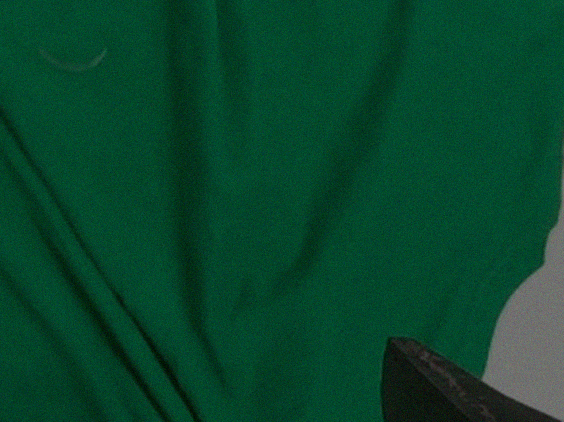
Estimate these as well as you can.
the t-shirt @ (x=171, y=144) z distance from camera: 31.6 centimeters
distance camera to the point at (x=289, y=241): 35.4 centimeters
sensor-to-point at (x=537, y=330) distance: 45.5 centimeters
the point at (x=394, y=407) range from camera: 14.0 centimeters
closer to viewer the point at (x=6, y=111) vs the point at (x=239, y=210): the point at (x=6, y=111)
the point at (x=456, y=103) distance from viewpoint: 40.6 centimeters
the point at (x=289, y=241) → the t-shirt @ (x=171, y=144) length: 7.5 centimeters
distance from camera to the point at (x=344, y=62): 37.0 centimeters
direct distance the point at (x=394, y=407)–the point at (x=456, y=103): 28.9 centimeters
